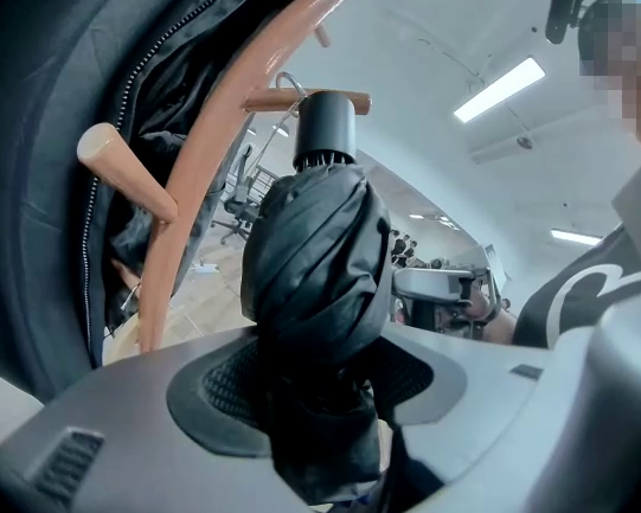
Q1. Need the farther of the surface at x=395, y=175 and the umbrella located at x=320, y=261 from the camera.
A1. It would be the surface at x=395, y=175.

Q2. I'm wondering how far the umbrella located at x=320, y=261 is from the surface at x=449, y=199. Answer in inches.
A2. ~152 in

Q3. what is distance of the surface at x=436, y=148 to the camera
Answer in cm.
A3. I'd estimate 249 cm.

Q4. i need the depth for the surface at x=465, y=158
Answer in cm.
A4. It's 242 cm away.

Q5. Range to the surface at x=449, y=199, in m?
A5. That's 2.86 m.

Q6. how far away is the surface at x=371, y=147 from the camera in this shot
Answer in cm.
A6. I'd say 276 cm.

